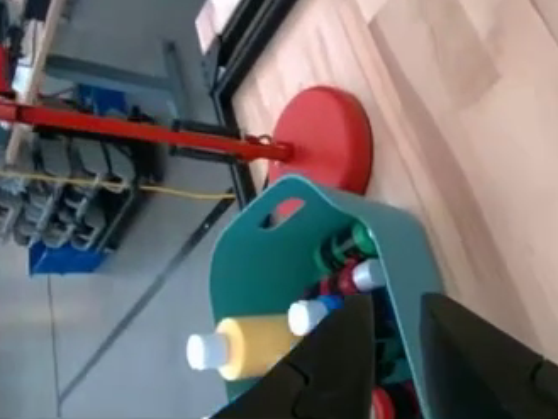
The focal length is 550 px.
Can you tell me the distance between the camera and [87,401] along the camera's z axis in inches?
156.89

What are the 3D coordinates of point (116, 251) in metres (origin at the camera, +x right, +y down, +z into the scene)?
(-1.033, 0.276, 3.688)

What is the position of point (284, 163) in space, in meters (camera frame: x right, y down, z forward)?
(0.007, -0.047, 0.577)

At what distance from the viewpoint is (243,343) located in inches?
16.96

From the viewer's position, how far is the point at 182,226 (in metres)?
2.893

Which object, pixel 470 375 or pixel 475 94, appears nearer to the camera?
pixel 470 375

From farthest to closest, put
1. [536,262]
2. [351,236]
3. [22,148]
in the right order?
[22,148]
[351,236]
[536,262]

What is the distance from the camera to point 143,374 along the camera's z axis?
3189mm

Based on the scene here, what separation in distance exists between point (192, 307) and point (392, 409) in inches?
95.57

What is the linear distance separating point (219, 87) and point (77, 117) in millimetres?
330

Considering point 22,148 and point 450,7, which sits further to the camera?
point 22,148

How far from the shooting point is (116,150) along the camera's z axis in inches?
122.64

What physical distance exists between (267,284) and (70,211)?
119.46 inches

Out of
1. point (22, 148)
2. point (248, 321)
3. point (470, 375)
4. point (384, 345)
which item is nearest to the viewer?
point (470, 375)

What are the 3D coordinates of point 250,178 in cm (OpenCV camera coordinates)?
(-3.4, -3.8, 69.7)

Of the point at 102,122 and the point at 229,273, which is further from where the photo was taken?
the point at 229,273

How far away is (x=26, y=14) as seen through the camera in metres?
2.132

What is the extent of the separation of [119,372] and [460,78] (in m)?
3.441

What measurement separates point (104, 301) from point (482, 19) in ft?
12.196

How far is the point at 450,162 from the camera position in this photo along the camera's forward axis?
43.7 centimetres

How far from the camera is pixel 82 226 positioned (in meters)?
3.474

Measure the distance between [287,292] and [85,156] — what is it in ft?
8.839

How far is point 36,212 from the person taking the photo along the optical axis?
319.7 cm
